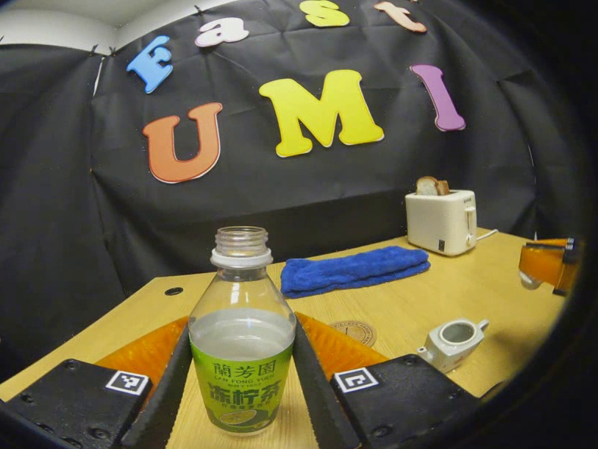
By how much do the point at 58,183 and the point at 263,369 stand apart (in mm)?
863

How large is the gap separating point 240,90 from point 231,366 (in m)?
0.774

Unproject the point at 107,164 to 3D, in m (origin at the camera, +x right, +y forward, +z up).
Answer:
(-0.658, 0.598, 0.248)

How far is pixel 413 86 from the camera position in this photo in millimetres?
624

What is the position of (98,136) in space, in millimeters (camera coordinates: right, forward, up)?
(-725, 583, 389)

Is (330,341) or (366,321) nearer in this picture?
(330,341)

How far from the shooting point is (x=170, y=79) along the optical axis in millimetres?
612

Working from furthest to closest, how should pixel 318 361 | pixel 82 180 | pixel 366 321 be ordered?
pixel 82 180 > pixel 366 321 > pixel 318 361

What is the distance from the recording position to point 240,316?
0.096m

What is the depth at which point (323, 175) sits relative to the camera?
63.4cm

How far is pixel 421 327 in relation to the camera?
0.269m

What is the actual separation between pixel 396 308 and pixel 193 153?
68.8 cm

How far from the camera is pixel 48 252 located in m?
0.400

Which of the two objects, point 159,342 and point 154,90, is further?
point 154,90

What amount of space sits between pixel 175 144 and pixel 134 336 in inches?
24.92

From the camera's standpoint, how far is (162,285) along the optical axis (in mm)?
564

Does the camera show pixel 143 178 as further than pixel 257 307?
Yes

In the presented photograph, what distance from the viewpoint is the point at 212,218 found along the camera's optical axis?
0.646 meters

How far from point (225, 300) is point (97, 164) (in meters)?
0.882

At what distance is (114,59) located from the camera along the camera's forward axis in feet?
1.869

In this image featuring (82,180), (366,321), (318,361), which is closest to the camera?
(318,361)

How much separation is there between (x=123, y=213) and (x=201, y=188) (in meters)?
0.321

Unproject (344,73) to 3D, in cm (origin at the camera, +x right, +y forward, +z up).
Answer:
(18.8, 61.6, 54.8)
